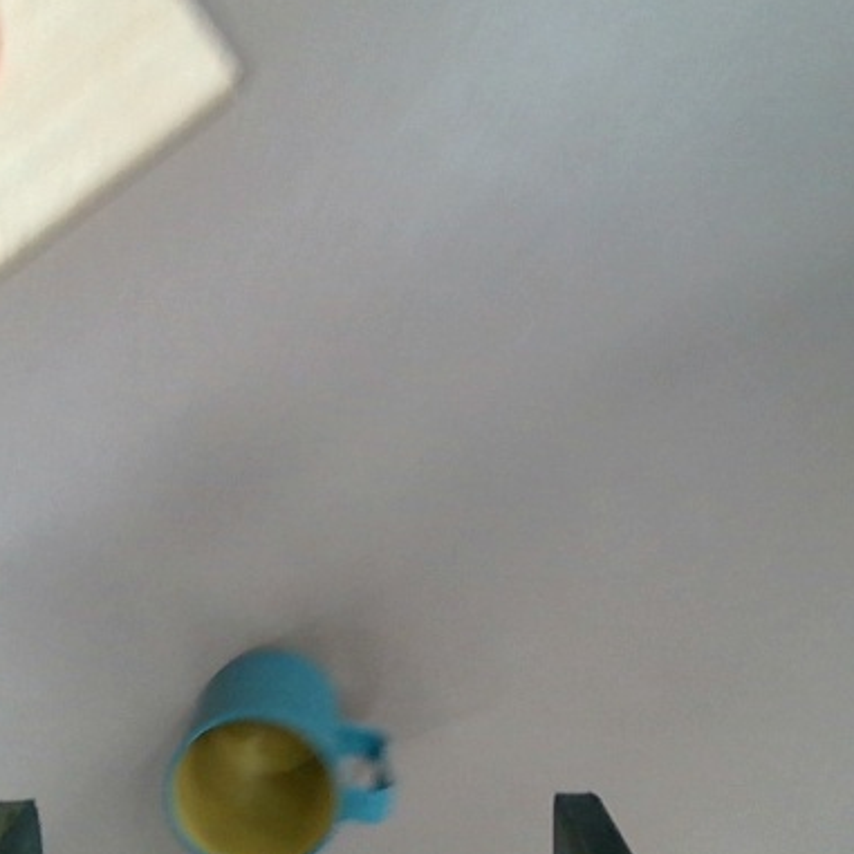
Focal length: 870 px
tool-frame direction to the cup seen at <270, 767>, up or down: Down.
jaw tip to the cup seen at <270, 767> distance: 31.0 centimeters.
